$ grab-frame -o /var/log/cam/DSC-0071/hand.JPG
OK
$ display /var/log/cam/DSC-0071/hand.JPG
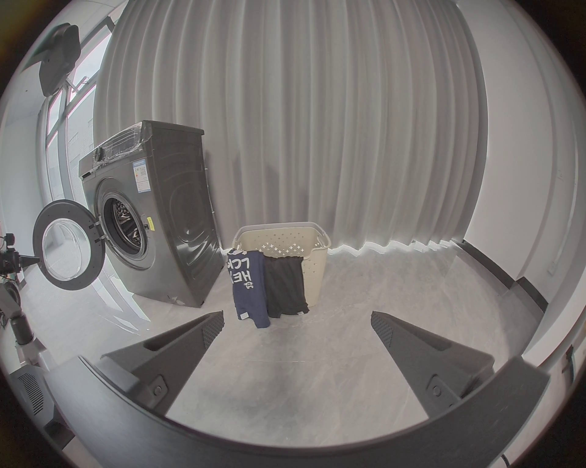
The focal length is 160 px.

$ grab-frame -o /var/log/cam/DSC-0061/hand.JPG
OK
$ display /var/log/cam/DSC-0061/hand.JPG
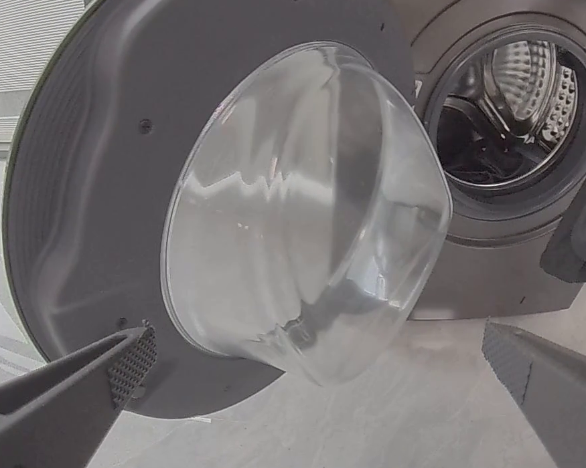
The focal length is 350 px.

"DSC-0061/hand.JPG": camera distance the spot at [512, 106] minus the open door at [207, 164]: 50.7 cm
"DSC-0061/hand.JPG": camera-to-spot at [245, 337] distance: 23.0 cm
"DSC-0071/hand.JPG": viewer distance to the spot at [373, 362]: 46.6 cm
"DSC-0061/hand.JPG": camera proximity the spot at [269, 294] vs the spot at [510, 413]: the spot at [269, 294]
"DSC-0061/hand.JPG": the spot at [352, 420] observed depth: 61.0 cm
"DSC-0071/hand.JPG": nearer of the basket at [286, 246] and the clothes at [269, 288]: the clothes
